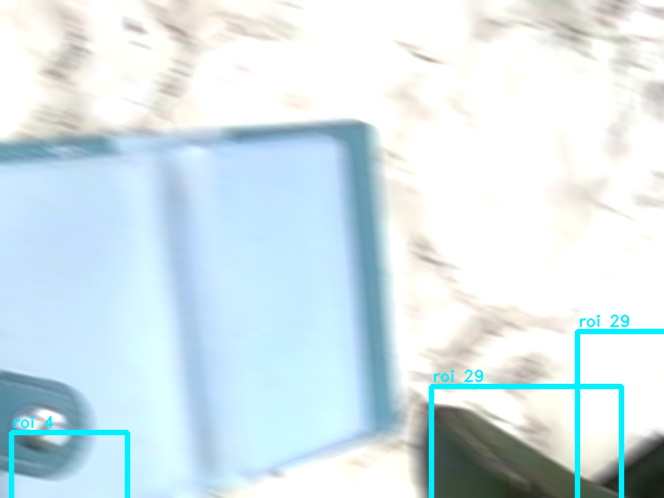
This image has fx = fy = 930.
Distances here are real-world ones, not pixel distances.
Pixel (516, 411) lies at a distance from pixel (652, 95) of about 175 mm.
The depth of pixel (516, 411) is 379 mm.
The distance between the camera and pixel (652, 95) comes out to 461 mm.
